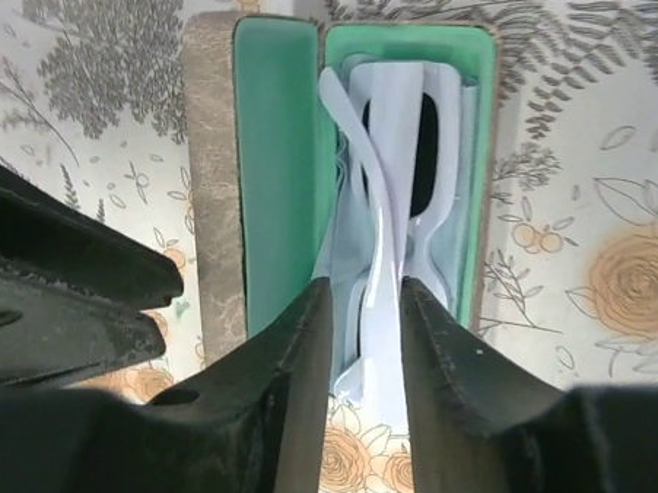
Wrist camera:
Input: Estimate, in the real 3D scene, the distance from pixel (377,15) to pixel (229,308). [centimeters]
Output: The real-world distance between pixel (377,15) and pixel (229,308) is approximately 12.4 centimeters.
Input: Length of the straight line joining pixel (372,216) and pixel (439,403)? [centimeters]
Output: The 3D distance between pixel (372,216) and pixel (439,403) comes to 15.0 centimeters.
Input: Estimate the camera's range to pixel (372,216). [centimeters]
Output: Pixel (372,216) has a depth from the camera of 22.0 centimeters.
Input: Tell me the distance from the camera to pixel (229,308). [centimeters]
Output: Pixel (229,308) sits 17.9 centimeters from the camera.
Input: Pixel (169,101) or pixel (616,175), which one's closer?
Output: Of pixel (616,175) and pixel (169,101), the lower depth value goes to pixel (616,175).
Input: Depth to pixel (377,15), please. [centimeters]
Output: The estimated depth of pixel (377,15) from the camera is 21.5 centimeters.
Input: For pixel (439,403) and pixel (327,229), which is farther from the camera?
Output: Depth comparison of pixel (439,403) and pixel (327,229): the farther is pixel (327,229).
